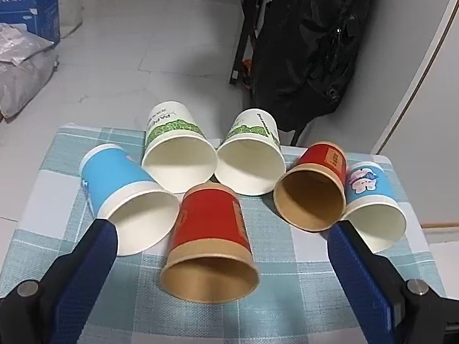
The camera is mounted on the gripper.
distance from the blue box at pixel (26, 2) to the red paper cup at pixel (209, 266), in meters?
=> 1.265 m
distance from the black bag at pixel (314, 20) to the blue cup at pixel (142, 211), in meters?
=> 0.414 m
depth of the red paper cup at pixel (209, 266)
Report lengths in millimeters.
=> I'd say 242 mm.
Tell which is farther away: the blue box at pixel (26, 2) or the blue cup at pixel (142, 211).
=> The more distant is the blue box.
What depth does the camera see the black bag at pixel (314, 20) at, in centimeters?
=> It's about 47.9 cm away.
